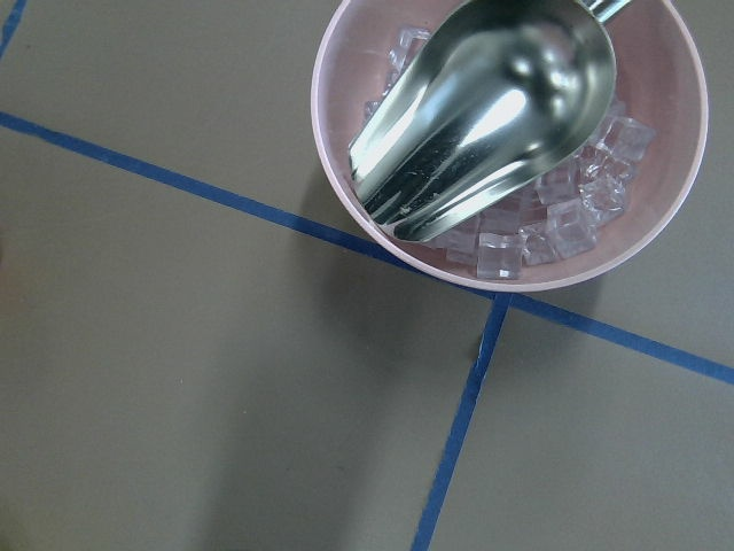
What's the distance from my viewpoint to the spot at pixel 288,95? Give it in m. 0.374 m
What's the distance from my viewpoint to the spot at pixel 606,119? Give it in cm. 30.5 cm
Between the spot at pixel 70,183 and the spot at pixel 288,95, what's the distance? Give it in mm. 164 mm
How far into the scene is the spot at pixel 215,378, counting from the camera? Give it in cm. 34.6 cm
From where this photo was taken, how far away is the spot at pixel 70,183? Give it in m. 0.369 m
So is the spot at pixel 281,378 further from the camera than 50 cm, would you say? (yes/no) no
